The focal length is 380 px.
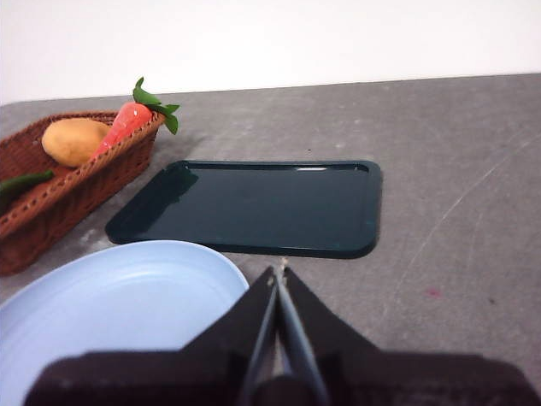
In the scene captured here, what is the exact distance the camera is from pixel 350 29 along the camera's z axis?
2.125 feet

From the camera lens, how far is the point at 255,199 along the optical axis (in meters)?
0.405

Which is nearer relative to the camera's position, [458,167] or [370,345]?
[370,345]

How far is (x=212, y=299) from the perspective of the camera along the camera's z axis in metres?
0.297

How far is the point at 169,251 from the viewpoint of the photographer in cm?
32.6

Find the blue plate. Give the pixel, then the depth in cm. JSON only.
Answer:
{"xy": [109, 297], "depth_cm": 31.7}

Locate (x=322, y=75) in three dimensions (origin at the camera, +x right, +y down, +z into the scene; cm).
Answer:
(9.5, -23.3, 70.2)

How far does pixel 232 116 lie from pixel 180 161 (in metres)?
0.175

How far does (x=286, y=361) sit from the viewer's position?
0.363 feet

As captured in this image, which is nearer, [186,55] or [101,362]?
[101,362]

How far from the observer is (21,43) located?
2.610 feet

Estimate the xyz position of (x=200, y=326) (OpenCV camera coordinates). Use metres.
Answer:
(-0.050, 0.088, 0.277)

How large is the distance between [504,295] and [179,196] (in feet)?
1.062

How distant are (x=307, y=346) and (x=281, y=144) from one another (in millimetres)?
455

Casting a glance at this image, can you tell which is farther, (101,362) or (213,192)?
(213,192)

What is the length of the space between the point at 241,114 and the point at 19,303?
436mm

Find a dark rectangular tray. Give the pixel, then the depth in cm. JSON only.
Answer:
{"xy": [255, 208], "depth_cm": 39.2}

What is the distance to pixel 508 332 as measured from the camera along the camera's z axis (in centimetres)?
23.6

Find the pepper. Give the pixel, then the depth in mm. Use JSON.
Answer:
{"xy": [23, 181], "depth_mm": 466}

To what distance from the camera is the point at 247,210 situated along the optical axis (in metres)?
0.390
